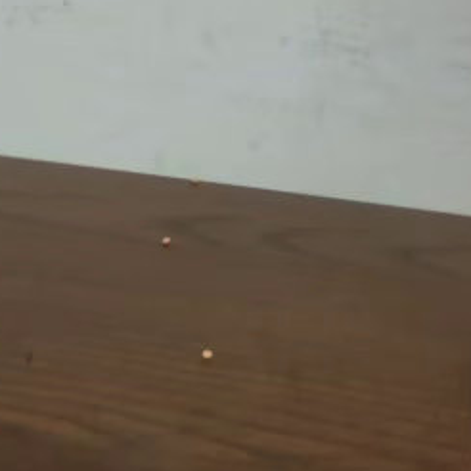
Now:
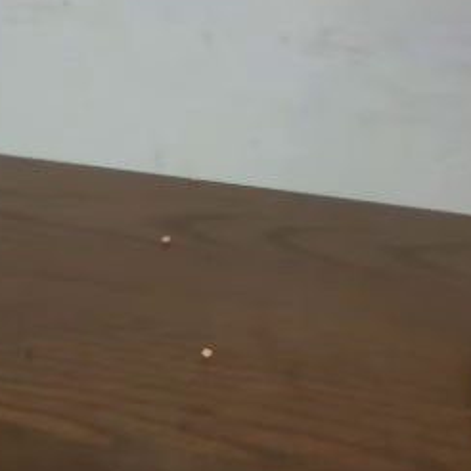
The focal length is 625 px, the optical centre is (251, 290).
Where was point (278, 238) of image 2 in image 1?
[279, 239]
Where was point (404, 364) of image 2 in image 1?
[405, 365]
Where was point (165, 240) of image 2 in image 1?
[166, 241]
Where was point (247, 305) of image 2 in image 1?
[248, 306]
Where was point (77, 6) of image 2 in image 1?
[78, 8]
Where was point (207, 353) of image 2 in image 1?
[208, 354]
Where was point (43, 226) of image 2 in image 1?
[43, 228]
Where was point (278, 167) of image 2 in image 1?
[279, 168]
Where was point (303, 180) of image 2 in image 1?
[304, 182]
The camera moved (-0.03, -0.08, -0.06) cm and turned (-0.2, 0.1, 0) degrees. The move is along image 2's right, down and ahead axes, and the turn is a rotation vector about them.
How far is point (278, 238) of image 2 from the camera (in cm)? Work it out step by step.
Same point in image 1: (279, 239)
Lens distortion: small
Without the rotation = (279, 239) rotated by (0.2, -0.1, 0) degrees = (278, 237)
Shift in y = 237 - 238 = -1 px, too small to triangulate
Depth ≈ 53.2 cm
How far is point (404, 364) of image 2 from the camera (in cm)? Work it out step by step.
Same point in image 1: (405, 365)
Lens distortion: small
Without the rotation = (405, 365) rotated by (0.2, -0.1, 0) degrees = (404, 363)
Shift in y = 363 - 364 = -1 px, too small to triangulate
Depth ≈ 40.5 cm
